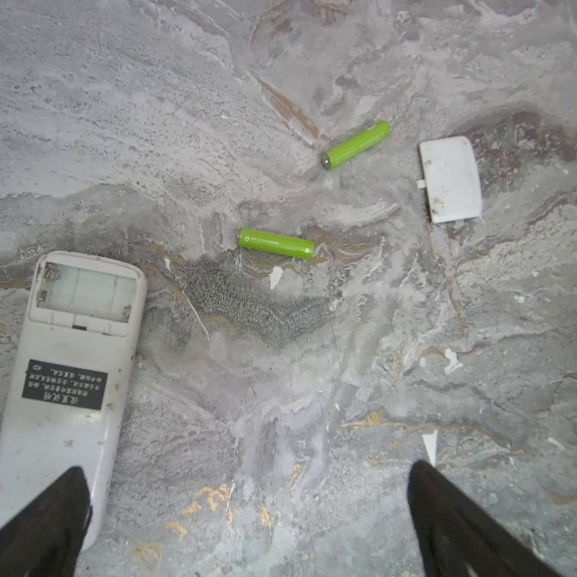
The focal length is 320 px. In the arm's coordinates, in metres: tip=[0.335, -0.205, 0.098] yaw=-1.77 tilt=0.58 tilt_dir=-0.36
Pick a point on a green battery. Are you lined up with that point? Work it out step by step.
Green battery: at (363, 141)
Going straight down, the gripper lands at: (226, 413)
Offset right in the image ≈ 0.080 m
Offset up in the image ≈ 0.147 m
Image right, in the arm's axes = (cos(yaw), sin(yaw)) = (cos(-1.77), sin(-1.77)) = (-0.198, -0.980)
Image up, in the arm's axes = (-sin(yaw), cos(yaw)) = (0.980, -0.198)
Move = offset right · image right + offset up · image up = 0.080 · (-0.198, -0.980) + 0.147 · (0.980, -0.198) = (0.128, -0.108) m
Goal = tip + move = (0.335, -0.205) + (0.128, -0.108) = (0.463, -0.313) m
Distance to move = √(0.128² + (-0.108)²) = 0.167 m
Lined up (within 0.02 m)? 0.167 ≥ 0.02, so no
